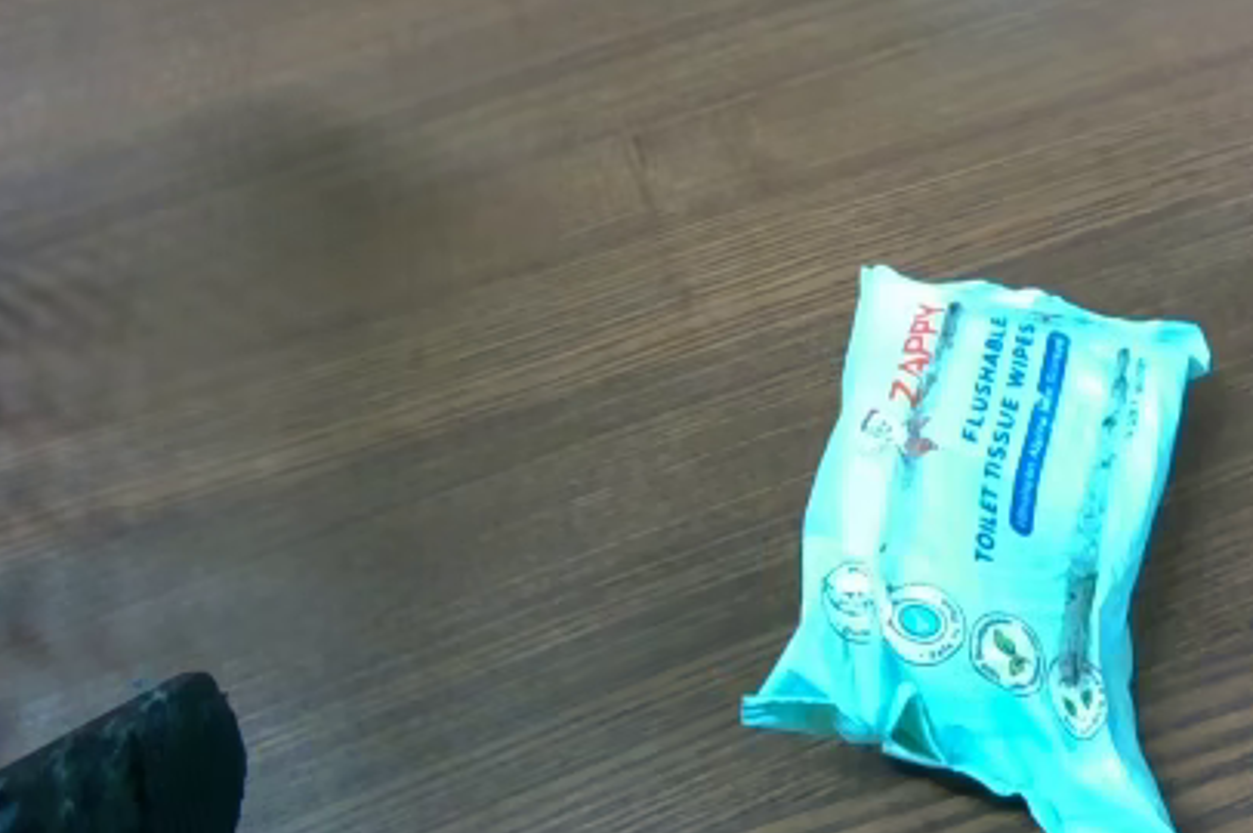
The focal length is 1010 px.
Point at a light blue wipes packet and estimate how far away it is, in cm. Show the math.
Pixel: (992, 473)
Edge pixels: (974, 775), (1101, 320)
Size in the image = √((1101 − 974)² + (775 − 320)²) = 472 px
Real size ≈ 9.1 cm
Distance = focal length × real size / size in the image = 1010 × 9.1 / 472 = 19.5 cm
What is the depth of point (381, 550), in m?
0.24
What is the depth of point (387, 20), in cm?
40.1
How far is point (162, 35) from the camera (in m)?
0.41
